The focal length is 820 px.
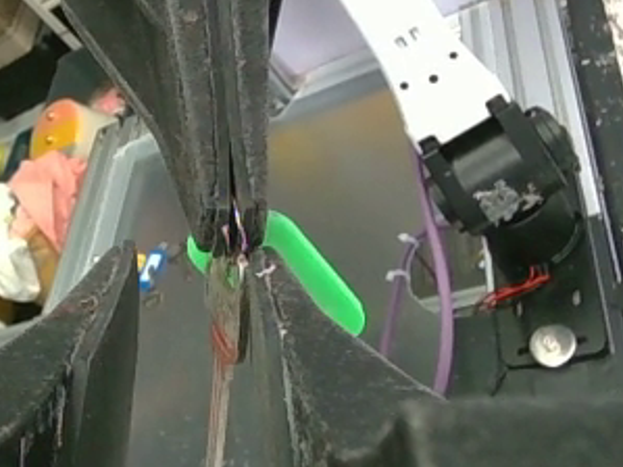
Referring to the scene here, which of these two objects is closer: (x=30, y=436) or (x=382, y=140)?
(x=30, y=436)

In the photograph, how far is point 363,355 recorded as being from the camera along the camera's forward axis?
9.8 centimetres

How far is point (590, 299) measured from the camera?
0.58 meters

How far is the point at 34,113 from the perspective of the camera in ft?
9.02

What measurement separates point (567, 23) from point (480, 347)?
322mm

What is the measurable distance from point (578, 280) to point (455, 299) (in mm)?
89

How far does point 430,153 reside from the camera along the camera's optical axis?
51.4cm

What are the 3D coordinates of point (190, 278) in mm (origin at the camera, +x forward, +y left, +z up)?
(803, 119, -43)

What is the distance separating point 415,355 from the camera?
24.66 inches

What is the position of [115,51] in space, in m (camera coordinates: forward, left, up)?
(0.162, 0.040, 0.037)

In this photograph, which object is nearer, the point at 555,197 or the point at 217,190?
the point at 217,190

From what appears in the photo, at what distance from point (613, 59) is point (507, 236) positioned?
0.693 feet

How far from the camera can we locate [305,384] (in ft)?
0.29

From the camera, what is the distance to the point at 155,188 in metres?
0.92

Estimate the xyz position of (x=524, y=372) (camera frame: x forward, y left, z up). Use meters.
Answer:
(0.578, -0.141, -0.092)

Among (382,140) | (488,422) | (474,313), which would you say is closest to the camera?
(488,422)

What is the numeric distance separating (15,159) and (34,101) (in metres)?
0.49

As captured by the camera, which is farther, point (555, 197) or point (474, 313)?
point (474, 313)

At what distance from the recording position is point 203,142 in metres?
0.13

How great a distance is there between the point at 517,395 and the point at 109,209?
0.55 metres

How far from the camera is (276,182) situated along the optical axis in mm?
817

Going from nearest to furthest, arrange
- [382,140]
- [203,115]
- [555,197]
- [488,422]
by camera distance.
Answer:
[488,422] < [203,115] < [555,197] < [382,140]

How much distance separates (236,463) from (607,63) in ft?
1.45
